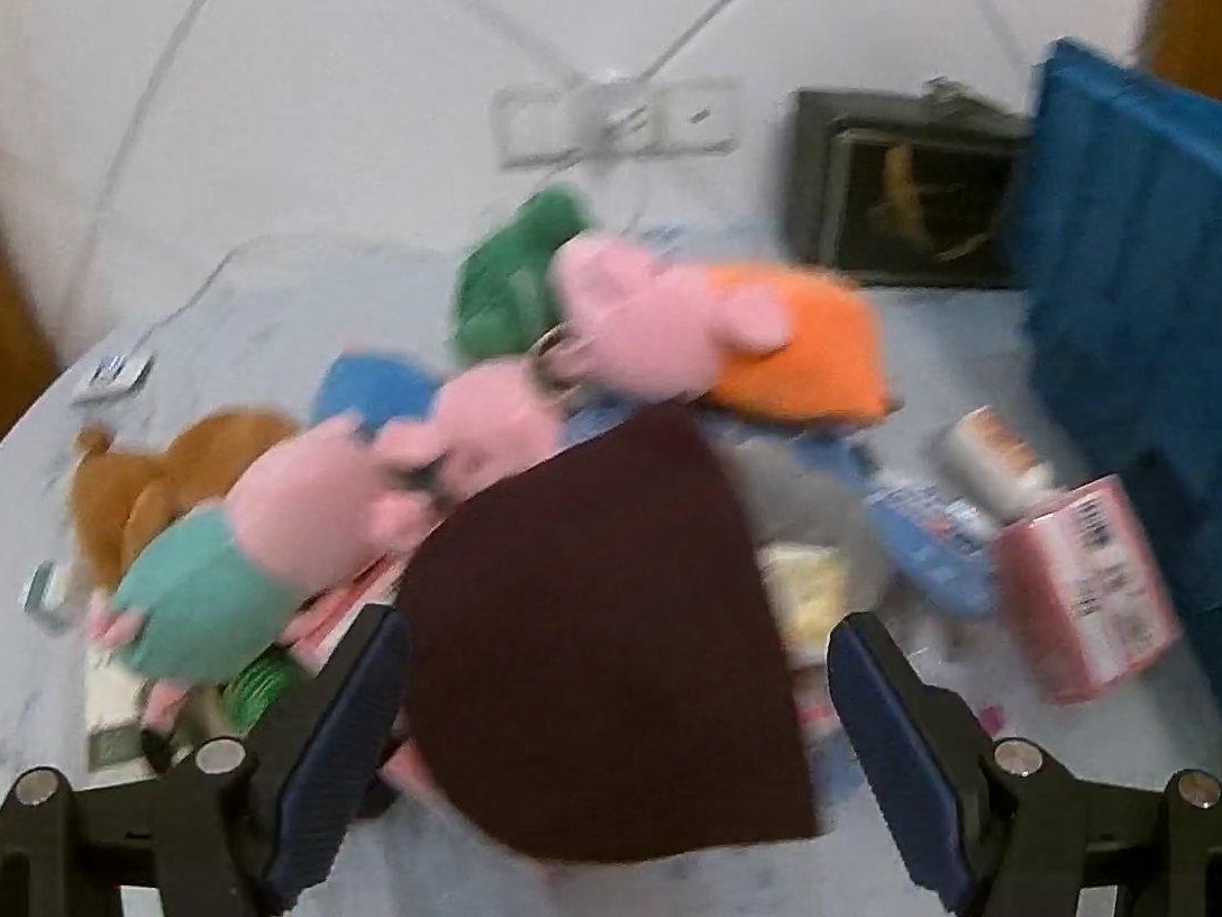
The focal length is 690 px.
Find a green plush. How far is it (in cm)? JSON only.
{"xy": [505, 302], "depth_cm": 42.8}
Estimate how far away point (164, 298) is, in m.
0.695
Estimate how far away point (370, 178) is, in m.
0.659
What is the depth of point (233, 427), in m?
0.378
